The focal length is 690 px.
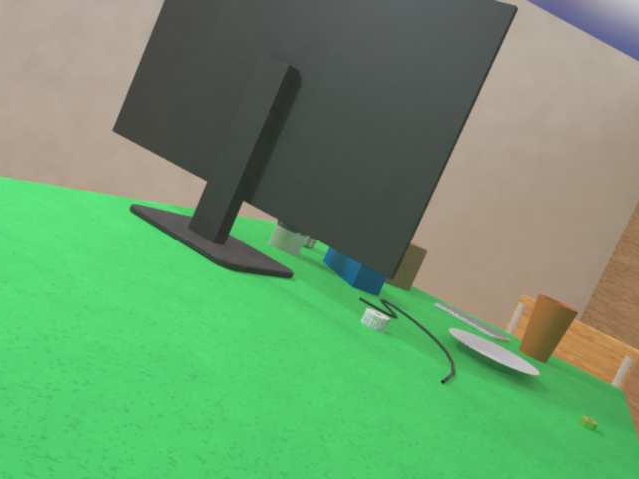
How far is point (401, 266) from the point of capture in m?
1.405

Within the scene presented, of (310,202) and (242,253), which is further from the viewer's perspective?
(242,253)

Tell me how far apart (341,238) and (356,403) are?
326 mm

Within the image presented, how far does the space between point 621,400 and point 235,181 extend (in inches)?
32.20

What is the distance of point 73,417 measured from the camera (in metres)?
0.378

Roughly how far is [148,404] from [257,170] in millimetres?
586

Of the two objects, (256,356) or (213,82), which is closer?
(256,356)

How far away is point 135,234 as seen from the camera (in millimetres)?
870

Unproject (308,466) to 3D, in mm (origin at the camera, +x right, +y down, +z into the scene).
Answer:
(-7, 146, 442)

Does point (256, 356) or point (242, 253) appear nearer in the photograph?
point (256, 356)

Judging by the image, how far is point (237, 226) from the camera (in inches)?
50.90

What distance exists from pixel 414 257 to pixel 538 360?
316mm

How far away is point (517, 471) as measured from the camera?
1.997ft

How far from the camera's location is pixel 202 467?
0.385 m

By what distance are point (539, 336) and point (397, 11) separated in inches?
26.83

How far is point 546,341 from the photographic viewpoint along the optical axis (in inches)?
49.81

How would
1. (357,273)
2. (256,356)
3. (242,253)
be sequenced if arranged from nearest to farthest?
1. (256,356)
2. (242,253)
3. (357,273)

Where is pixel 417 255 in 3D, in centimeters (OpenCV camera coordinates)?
(20.3, 3.4, 141.3)

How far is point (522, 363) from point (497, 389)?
8.23 inches

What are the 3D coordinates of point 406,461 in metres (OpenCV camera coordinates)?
(0.066, 0.169, 0.521)

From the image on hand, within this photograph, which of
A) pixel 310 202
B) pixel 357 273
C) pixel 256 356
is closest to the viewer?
pixel 256 356

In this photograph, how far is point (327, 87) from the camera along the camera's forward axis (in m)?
0.935

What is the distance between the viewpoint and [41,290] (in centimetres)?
54.2
